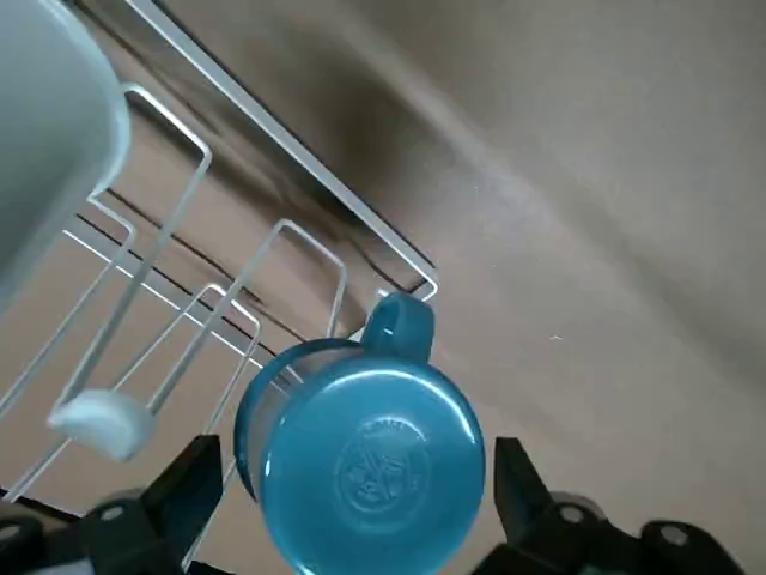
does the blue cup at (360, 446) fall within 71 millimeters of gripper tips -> Yes.
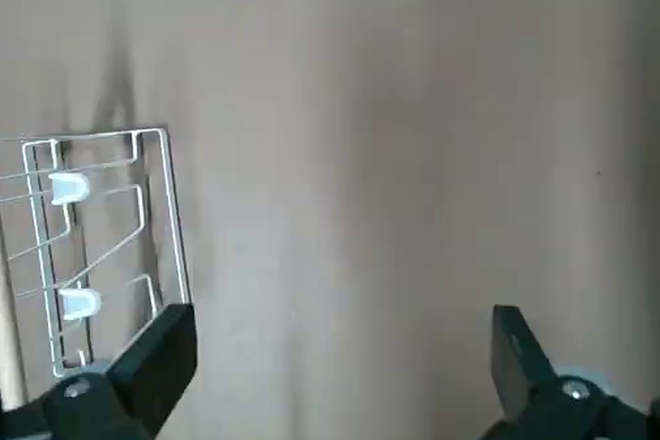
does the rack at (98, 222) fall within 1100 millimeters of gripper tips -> Yes.
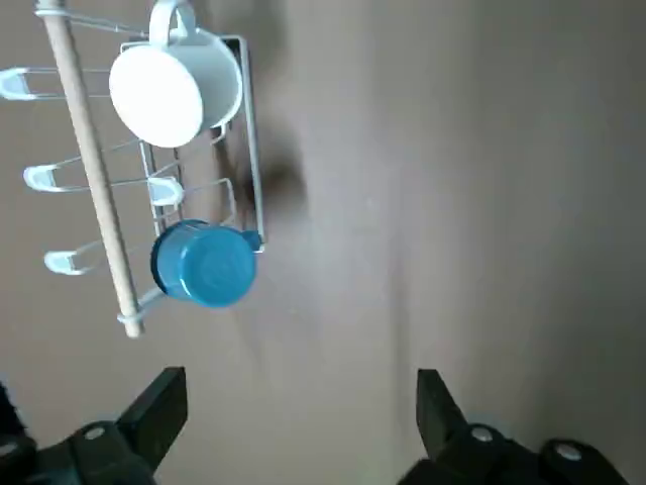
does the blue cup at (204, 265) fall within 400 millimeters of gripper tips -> Yes.
